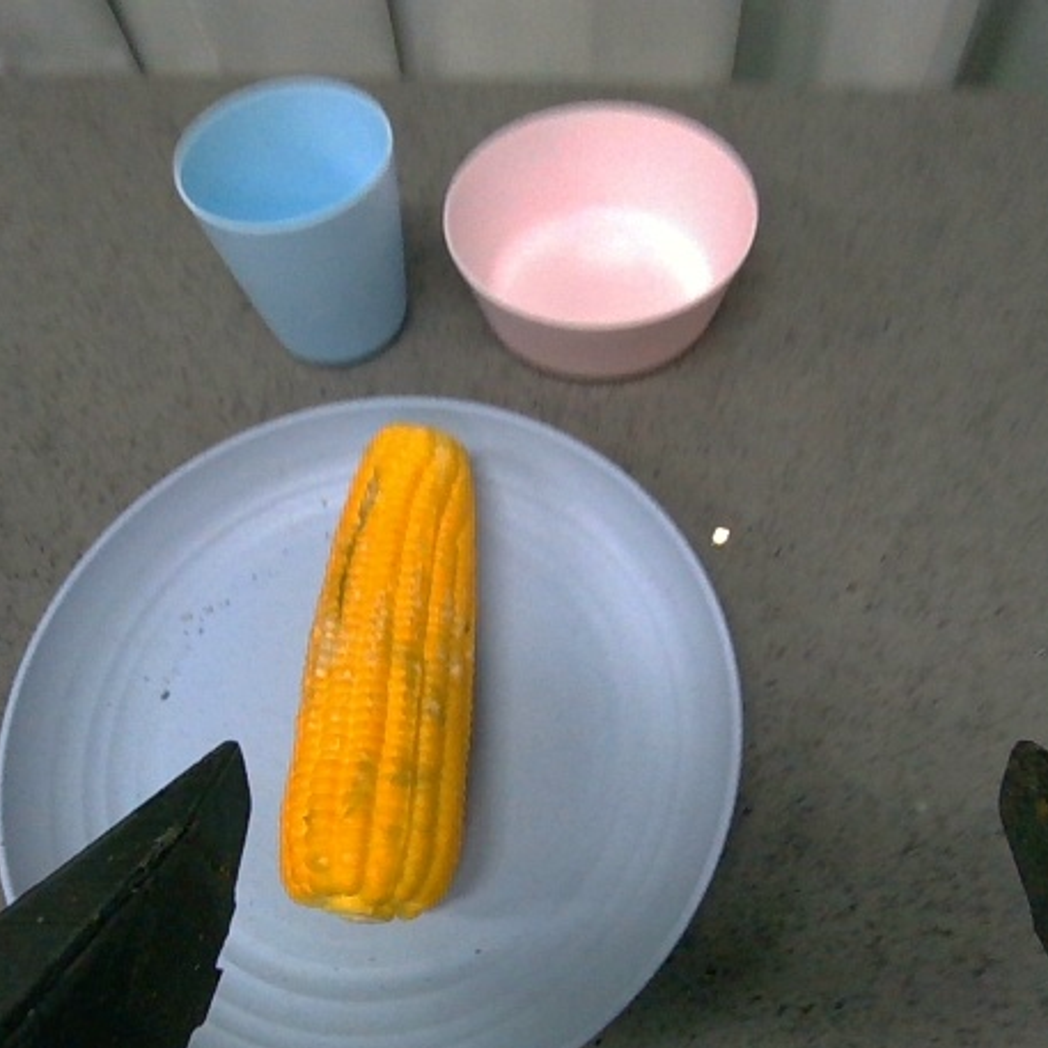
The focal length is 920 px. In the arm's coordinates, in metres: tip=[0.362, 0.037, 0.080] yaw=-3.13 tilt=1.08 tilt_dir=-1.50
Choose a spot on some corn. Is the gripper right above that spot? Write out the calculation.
Corn: pixel (377, 778)
Going straight down, the gripper lands at: (618, 970)
Gap right in the picture ≈ -0.061 m
Gap up in the picture ≈ 0.042 m
Picture right, in the arm's axes = (cos(yaw), sin(yaw)) = (cos(-3.13), sin(-3.13)) = (-1.000, -0.012)
Picture up, in the arm's axes = (-sin(yaw), cos(yaw)) = (0.012, -1.000)
Move = gap right × picture right + gap up × picture up = -0.061 × (-1.000, -0.012) + 0.042 × (0.012, -1.000) = (0.062, -0.041) m
Goal = tip + move = (0.362, 0.037) + (0.062, -0.041) = (0.424, -0.004) m
Distance to move = √(0.062² + (-0.041)²) = 0.074 m
Lined up (within 0.02 m)? 0.074 ≥ 0.02, so no
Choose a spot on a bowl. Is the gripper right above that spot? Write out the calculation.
Bowl: pixel (601, 219)
Going straight down, the gripper lands at: (618, 970)
Gap right in the picture ≈ 0.003 m
Gap up in the picture ≈ 0.301 m
Picture right, in the arm's axes = (cos(yaw), sin(yaw)) = (cos(-3.13), sin(-3.13)) = (-1.000, -0.012)
Picture up, in the arm's axes = (-sin(yaw), cos(yaw)) = (0.012, -1.000)
Move = gap right × picture right + gap up × picture up = 0.003 × (-1.000, -0.012) + 0.301 × (0.012, -1.000) = (0.001, -0.301) m
Goal = tip + move = (0.362, 0.037) + (0.001, -0.301) = (0.363, -0.264) m
Distance to move = √(0.001² + (-0.301)²) = 0.301 m
Lined up (within 0.02 m)? 0.301 ≥ 0.02, so no
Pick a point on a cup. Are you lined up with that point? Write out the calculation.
Cup: pixel (285, 166)
Going straight down, the gripper lands at: (618, 970)
Gap right in the picture ≈ -0.117 m
Gap up in the picture ≈ 0.276 m
Picture right, in the arm's axes = (cos(yaw), sin(yaw)) = (cos(-3.13), sin(-3.13)) = (-1.000, -0.012)
Picture up, in the arm's axes = (-sin(yaw), cos(yaw)) = (0.012, -1.000)
Move = gap right × picture right + gap up × picture up = -0.117 × (-1.000, -0.012) + 0.276 × (0.012, -1.000) = (0.120, -0.275) m
Goal = tip + move = (0.362, 0.037) + (0.120, -0.275) = (0.482, -0.238) m
Distance to move = √(0.120² + (-0.275)²) = 0.300 m
Lined up (within 0.02 m)? 0.300 ≥ 0.02, so no
